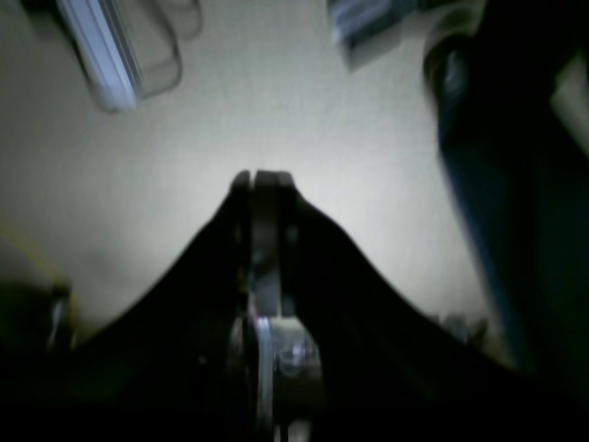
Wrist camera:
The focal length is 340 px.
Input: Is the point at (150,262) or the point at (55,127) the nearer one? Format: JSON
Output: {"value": "point at (55,127)"}
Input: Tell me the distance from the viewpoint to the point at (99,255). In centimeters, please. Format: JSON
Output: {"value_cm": 106.4}
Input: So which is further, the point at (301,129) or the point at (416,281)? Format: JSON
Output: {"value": "point at (416,281)"}
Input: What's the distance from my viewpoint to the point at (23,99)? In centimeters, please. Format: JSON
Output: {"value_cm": 69.8}
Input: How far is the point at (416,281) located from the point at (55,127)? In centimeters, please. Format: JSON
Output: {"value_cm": 114.6}
